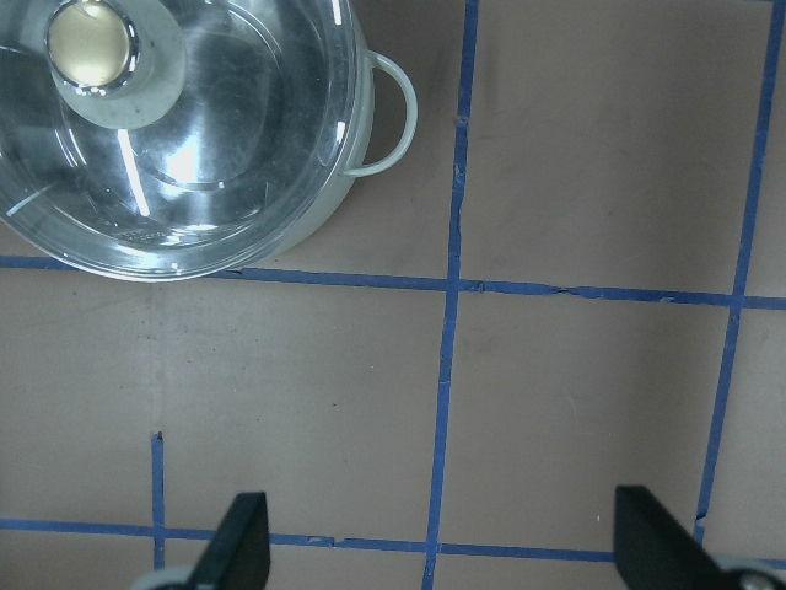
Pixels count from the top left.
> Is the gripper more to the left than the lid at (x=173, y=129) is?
No.
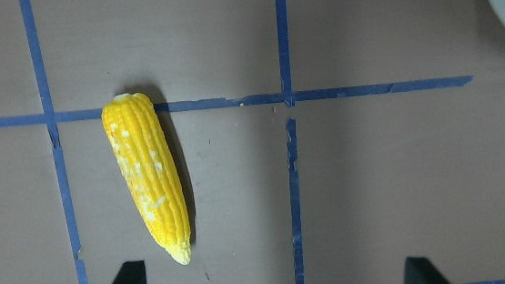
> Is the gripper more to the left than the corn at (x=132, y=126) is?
No.
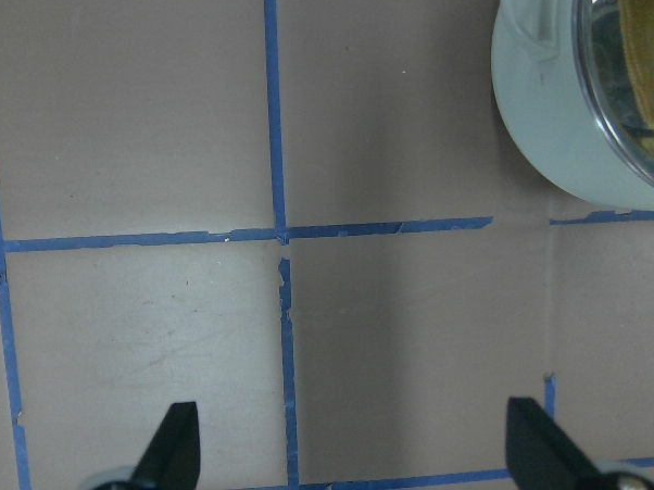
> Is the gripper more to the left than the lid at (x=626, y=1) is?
Yes.
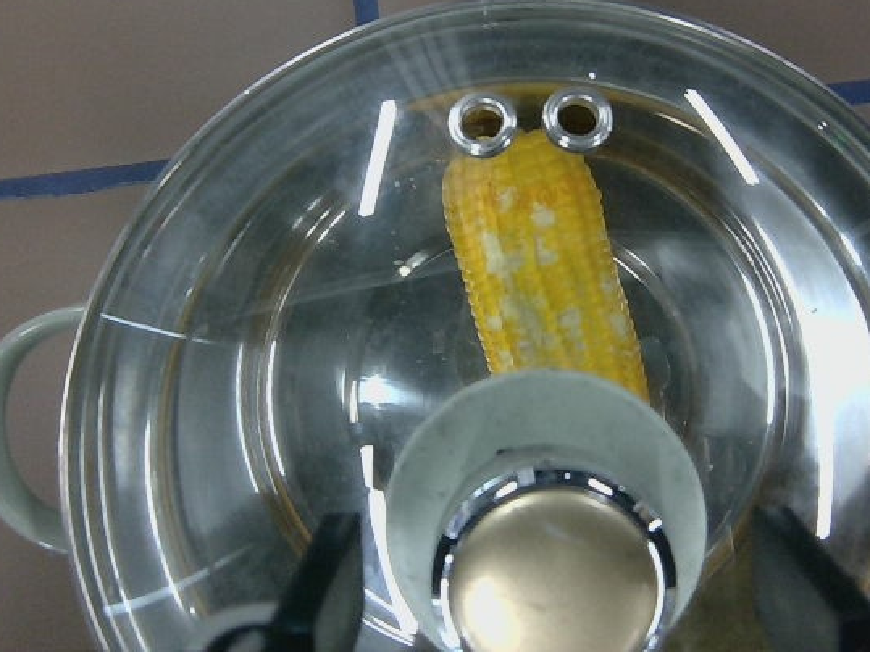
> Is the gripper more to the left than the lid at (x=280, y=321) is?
No.
